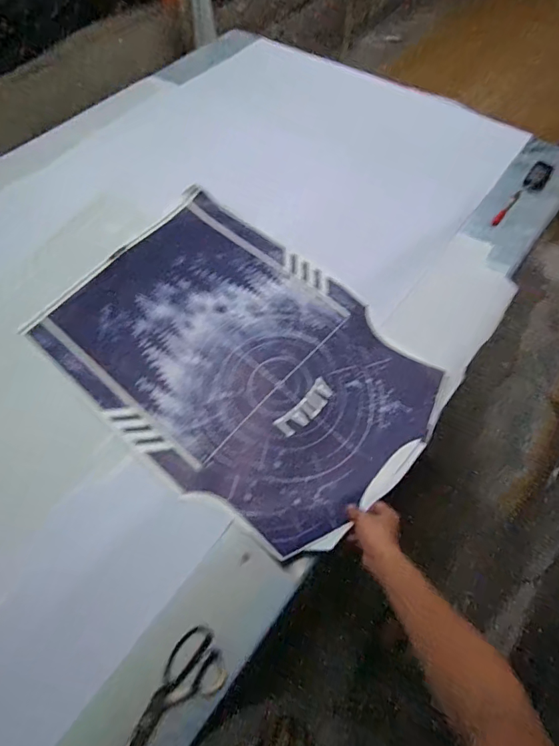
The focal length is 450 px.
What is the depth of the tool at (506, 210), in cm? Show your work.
Edge pixels: (521, 190), (491, 226)
Actual size across the view ≈ 10.9 cm
Size in pixels = √((521 − 491)² + (226 − 190)²) = 47 px
Distance = focal length × actual size ÷ size in pixels = 450 × 10.9 ÷ 47 = 104.4 cm
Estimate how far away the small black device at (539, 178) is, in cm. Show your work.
Edge pixels: (546, 163), (528, 191)
Actual size across the view ≈ 8.1 cm
Size in pixels = √((546 − 528)² + (191 − 163)²) = 33 px
Distance = focal length × actual size ÷ size in pixels = 450 × 8.1 ÷ 33 = 110.5 cm
